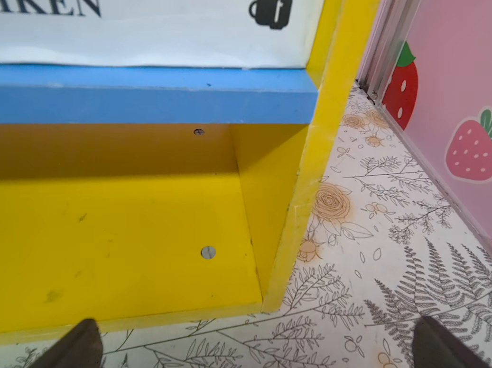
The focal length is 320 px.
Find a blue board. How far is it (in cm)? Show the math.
Pixel: (53, 96)
Opposite edges: (62, 66), (62, 123)
Apparent size = 123 - 66 = 57 px
Actual size ~ 1.6 cm
Depth = focal length * actual size / apparent size = 320 * 1.6 / 57 = 9.0 cm
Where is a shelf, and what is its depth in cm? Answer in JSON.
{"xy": [4, 224], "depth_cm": 20.7}
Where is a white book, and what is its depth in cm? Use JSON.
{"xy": [53, 3], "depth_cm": 8.7}
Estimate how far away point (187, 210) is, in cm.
23.3
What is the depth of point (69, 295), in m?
0.180
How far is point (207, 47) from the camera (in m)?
0.103
